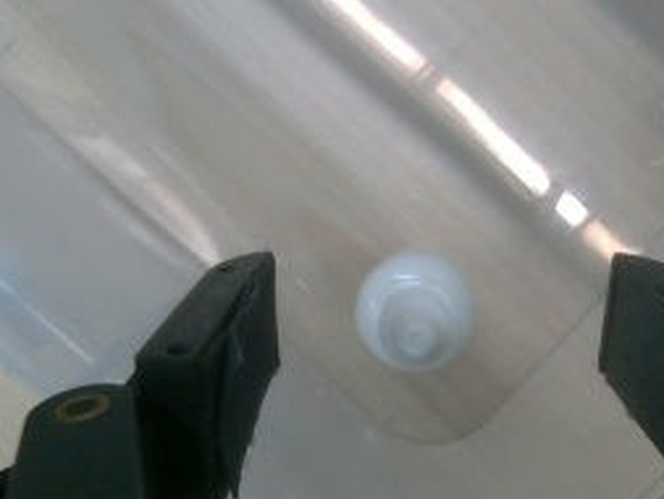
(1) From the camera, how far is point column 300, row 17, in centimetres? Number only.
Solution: 19.9
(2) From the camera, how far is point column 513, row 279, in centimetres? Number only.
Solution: 19.5
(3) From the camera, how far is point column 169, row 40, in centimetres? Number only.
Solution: 20.5
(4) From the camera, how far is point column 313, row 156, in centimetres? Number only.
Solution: 20.1
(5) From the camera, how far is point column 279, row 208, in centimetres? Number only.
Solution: 20.3
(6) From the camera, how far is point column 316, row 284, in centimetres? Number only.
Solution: 20.3
